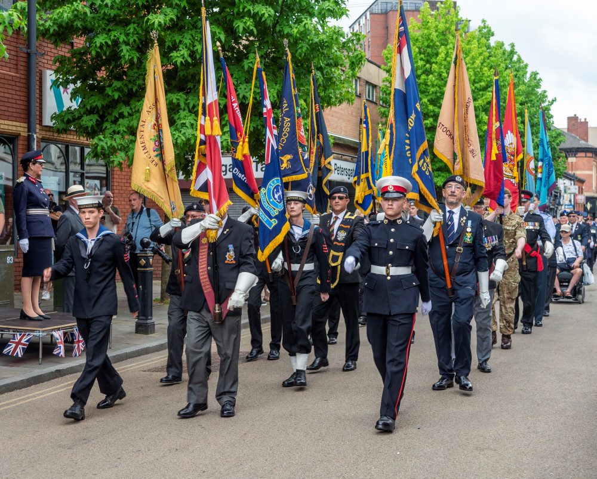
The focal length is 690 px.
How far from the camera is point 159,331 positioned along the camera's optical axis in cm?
1048

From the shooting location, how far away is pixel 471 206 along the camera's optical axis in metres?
8.19

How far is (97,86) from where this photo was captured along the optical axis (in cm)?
1296

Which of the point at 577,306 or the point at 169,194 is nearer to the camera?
the point at 169,194

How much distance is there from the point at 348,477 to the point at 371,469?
0.23 metres

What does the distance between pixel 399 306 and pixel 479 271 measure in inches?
66.5

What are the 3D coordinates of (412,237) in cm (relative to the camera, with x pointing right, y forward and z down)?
(100, 598, -2)

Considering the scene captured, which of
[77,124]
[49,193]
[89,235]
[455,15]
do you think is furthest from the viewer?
[455,15]

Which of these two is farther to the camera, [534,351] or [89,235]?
[534,351]

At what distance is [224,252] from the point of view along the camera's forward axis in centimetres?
617

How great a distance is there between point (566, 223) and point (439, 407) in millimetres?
12949

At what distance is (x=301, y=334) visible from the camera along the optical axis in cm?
721

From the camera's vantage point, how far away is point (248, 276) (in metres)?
6.03

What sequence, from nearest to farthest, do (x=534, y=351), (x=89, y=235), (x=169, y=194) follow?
(x=89, y=235) < (x=169, y=194) < (x=534, y=351)

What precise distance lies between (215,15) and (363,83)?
2308cm

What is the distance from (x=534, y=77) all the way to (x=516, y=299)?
115ft

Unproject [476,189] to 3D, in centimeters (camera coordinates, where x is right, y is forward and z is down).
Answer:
(216, 834, -61)

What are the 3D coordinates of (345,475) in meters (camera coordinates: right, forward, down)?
(0.31, 4.54, 1.56)

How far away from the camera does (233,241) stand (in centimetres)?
621

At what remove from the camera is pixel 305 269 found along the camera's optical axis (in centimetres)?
743

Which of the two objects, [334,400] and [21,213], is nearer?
[334,400]

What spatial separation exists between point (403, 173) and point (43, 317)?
196 inches

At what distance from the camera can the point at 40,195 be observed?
9.16m
